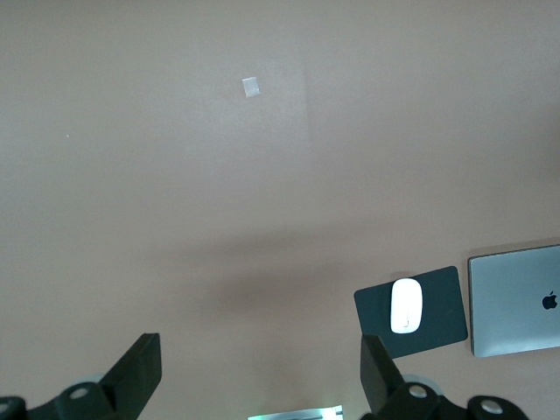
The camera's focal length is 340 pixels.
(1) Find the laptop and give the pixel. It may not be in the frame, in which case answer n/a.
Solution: <516, 298>
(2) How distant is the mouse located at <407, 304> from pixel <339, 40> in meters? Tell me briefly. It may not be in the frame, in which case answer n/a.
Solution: It comes to 0.495 meters.
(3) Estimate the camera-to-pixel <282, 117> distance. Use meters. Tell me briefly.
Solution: 0.591 meters from the camera.
